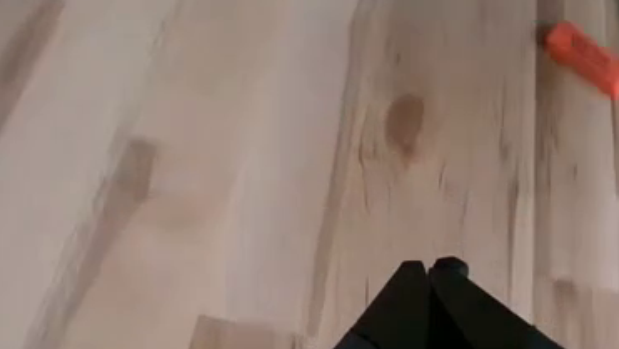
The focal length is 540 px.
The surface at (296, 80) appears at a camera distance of 24.6cm.
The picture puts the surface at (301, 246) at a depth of 21.4cm.
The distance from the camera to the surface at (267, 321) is 20.1cm.
